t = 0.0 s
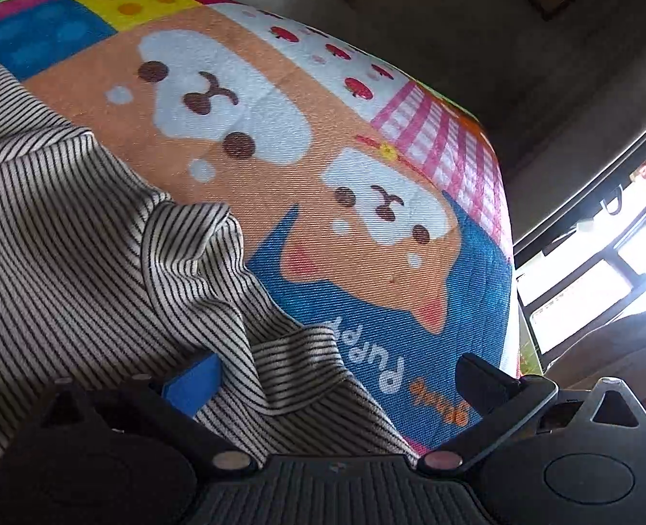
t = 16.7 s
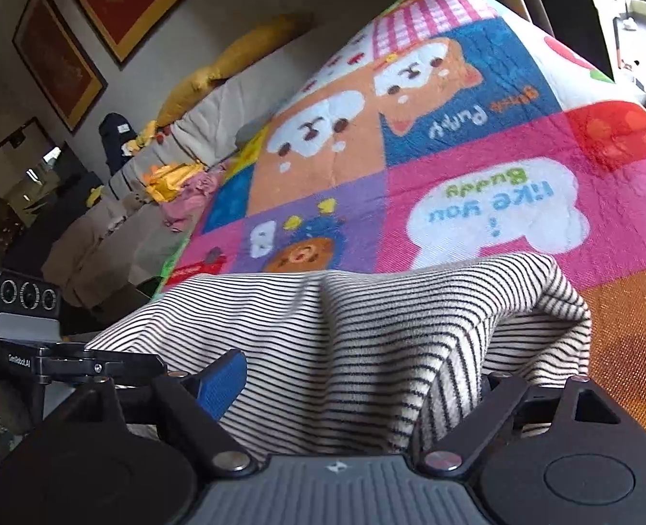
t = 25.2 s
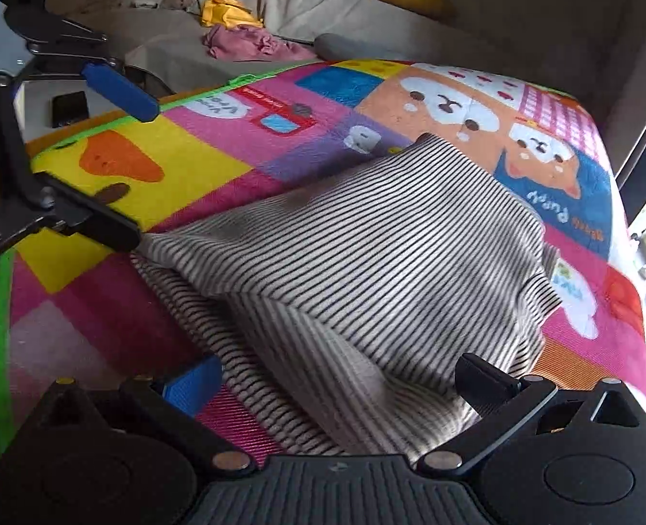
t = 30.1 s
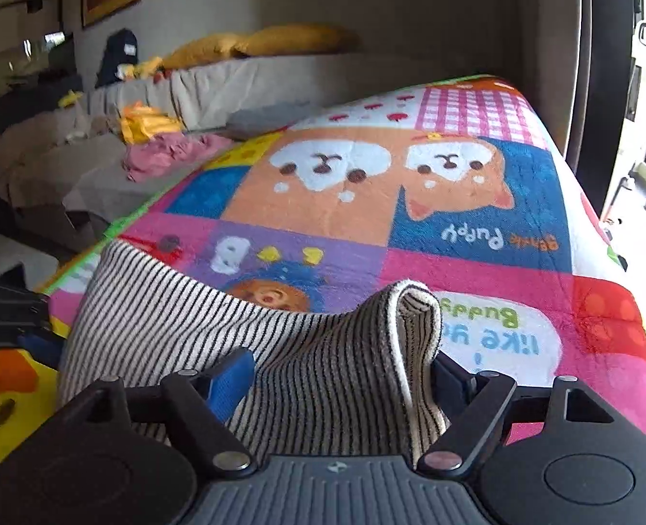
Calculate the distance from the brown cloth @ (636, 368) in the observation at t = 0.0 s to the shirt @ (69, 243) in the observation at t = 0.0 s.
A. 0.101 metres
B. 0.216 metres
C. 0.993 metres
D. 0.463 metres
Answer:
C
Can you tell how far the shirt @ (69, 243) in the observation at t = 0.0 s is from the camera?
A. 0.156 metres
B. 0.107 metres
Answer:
B
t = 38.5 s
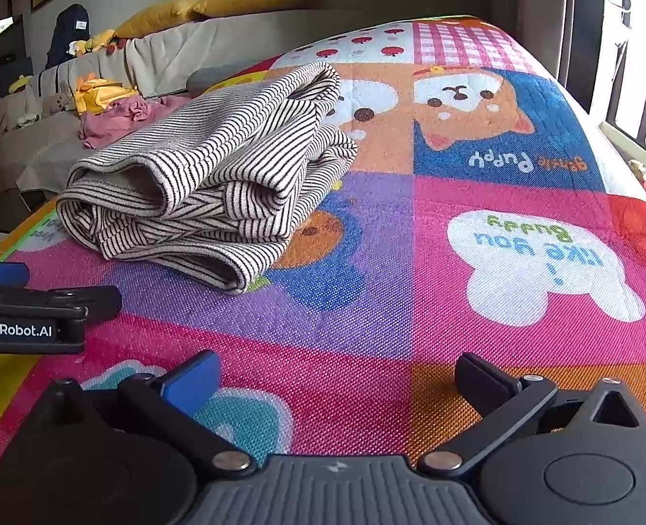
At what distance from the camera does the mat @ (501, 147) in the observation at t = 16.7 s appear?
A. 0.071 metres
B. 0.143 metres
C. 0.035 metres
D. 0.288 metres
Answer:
D
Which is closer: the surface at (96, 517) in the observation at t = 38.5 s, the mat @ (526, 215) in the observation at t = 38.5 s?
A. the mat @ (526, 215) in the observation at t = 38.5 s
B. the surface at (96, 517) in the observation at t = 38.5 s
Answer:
B
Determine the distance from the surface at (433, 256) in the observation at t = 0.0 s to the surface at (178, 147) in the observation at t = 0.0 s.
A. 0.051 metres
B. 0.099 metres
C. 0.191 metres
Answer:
C
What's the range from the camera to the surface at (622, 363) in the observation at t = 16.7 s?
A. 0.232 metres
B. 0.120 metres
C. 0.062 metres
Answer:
B
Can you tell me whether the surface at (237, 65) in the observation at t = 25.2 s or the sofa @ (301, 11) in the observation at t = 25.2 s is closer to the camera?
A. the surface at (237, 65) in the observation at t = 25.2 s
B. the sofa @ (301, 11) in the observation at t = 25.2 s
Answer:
A
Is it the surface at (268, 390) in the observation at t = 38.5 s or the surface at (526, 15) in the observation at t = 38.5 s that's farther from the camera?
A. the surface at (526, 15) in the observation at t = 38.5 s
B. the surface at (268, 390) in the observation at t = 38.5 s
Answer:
A
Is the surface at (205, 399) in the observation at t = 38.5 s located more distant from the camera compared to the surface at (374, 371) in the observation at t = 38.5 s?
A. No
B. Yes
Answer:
A
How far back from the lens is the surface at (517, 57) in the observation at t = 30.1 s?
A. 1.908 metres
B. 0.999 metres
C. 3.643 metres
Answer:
B
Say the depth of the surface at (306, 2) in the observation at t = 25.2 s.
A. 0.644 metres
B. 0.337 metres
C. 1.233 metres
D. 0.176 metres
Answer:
C
